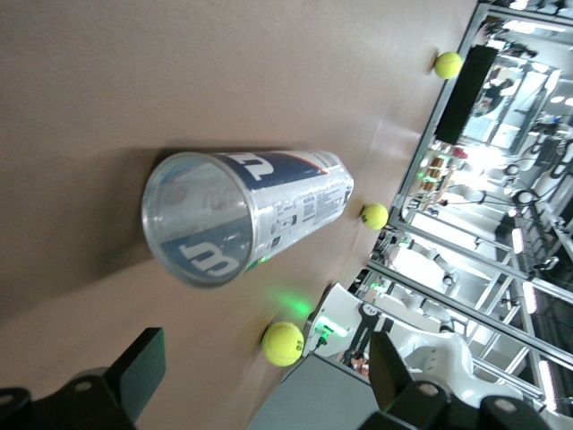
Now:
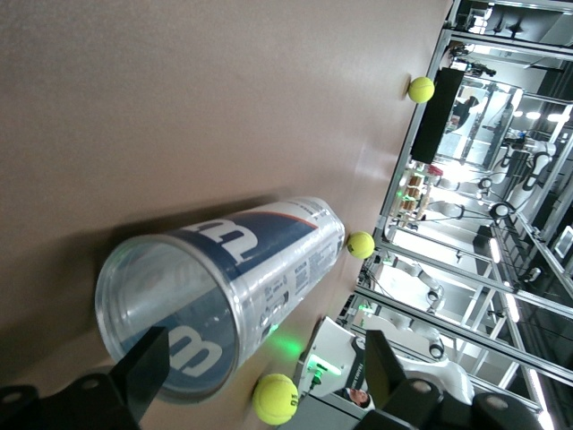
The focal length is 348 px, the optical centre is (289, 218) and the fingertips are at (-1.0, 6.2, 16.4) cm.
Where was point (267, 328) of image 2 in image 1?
[277, 238]
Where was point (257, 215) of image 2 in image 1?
[275, 154]
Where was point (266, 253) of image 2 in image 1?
[280, 179]
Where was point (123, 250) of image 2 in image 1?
[168, 164]
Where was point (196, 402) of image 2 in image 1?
[211, 288]
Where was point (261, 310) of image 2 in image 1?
[273, 221]
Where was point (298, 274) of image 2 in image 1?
[306, 204]
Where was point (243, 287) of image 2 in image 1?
[260, 198]
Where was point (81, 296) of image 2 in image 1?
[131, 201]
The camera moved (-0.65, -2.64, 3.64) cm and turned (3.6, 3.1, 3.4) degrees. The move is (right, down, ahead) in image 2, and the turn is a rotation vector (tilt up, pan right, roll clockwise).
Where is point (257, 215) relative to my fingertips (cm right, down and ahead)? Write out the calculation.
In image 1: (275, 154)
Lens distortion: small
Without the rotation = (275, 154) rotated by (-3.6, -3.1, -3.4) degrees = (253, 178)
Shift in y = 178 − 215 = -37 px
Pixels from centre = 178 − 218 = -40 px
Depth = (focal length × move down − pixels from centre × move ahead) ÷ shift = (348 × (-2.64) − (-40) × 3.64) ÷ (-37) = (-918.72 − (-145.6)) ÷ (-37) = -773.12 ÷ (-37) = 20.9 cm
Right of the camera = (x − centre x) × depth ÷ focal length = (257 − 289) × 20.9 ÷ 348 = -1.9 cm
Down from the camera = (y − centre y) × depth ÷ focal length = (215 − 218) × 20.9 ÷ 348 = -0.2 cm
From the fingertips = (right, down, depth) − fingertips = (-1.9, -0.2, 20.9) − (-1.0, 6.2, 16.4) = (-0.9, -6.4, 4.5) cm
If I closed now, would that point be between the fingertips? no
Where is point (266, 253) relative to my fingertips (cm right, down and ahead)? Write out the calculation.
In image 1: (280, 179)
Lens distortion: small
Without the rotation = (280, 179) rotated by (-3.6, -3.1, -3.4) degrees = (260, 202)
Shift in y = 202 − 253 = -51 px
Pixels from centre = 202 − 218 = -16 px
Depth = (focal length × move down − pixels from centre × move ahead) ÷ shift = (348 × (-2.64) − (-16) × 3.64) ÷ (-51) = (-918.72 − (-58.24)) ÷ (-51) = -860.48 ÷ (-51) = 16.9 cm
Right of the camera = (x − centre x) × depth ÷ focal length = (266 − 289) × 16.9 ÷ 348 = -1.1 cm
Down from the camera = (y − centre y) × depth ÷ focal length = (253 − 218) × 16.9 ÷ 348 = 1.7 cm
From the fingertips = (right, down, depth) − fingertips = (-1.1, 1.7, 16.9) − (-1.0, 6.2, 16.4) = (-0.1, -4.5, 0.5) cm
If I closed now, would that point be between the fingertips? no
